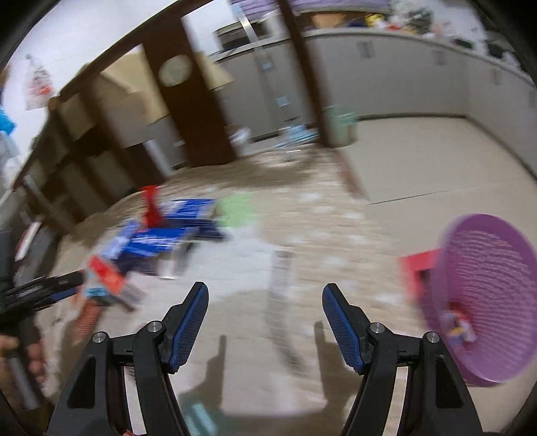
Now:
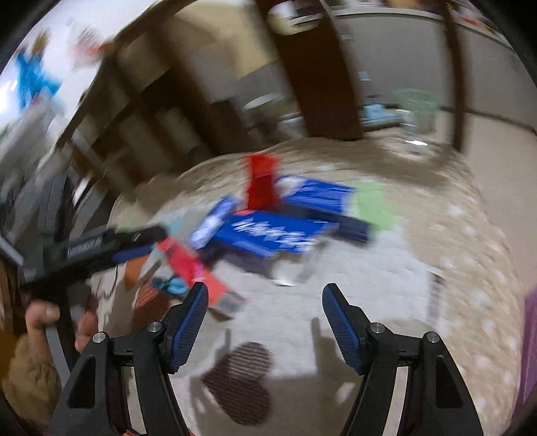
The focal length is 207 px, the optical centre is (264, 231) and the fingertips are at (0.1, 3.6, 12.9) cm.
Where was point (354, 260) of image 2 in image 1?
[215, 253]
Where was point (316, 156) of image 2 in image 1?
[203, 182]
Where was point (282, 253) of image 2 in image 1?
[160, 254]
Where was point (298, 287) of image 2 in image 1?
[178, 279]
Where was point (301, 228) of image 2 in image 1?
[173, 235]
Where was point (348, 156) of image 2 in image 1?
[226, 176]
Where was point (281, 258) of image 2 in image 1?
[159, 257]
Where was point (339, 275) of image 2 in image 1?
[203, 265]
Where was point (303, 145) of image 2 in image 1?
[191, 174]
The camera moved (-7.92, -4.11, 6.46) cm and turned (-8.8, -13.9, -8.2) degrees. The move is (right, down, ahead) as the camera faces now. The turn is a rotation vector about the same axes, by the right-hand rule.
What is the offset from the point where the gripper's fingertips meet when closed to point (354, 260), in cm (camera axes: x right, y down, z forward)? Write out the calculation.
Same point in image 1: (215, 253)
Lens distortion: too large to triangulate
Depth by eye ≈ 17.0 cm
Right of the camera ≈ 8.0 cm
Down from the camera ≈ 2.6 cm
From the fingertips = (right, down, depth) − fingertips = (8.0, 2.6, 17.0) − (0.1, 3.6, 12.9) = (7.9, -1.0, 4.1) cm
Would the fingertips close on that exact spot? no
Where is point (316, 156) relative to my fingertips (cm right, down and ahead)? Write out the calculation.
Same point in image 1: (203, 182)
Lens distortion: too large to triangulate
Depth by eye ≈ 27.4 cm
Right of the camera ≈ 7.5 cm
Down from the camera ≈ -10.6 cm
From the fingertips = (right, down, depth) − fingertips = (7.5, -10.6, 27.4) − (0.1, 3.6, 12.9) = (7.4, -14.2, 14.5) cm
Would the fingertips close on that exact spot? no
